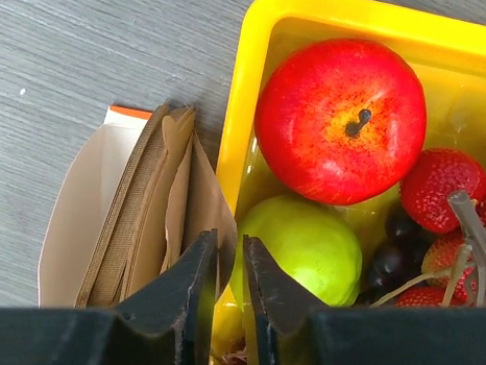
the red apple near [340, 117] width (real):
7.2 cm.
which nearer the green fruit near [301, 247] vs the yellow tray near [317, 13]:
The yellow tray.
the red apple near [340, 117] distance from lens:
16.9 cm.
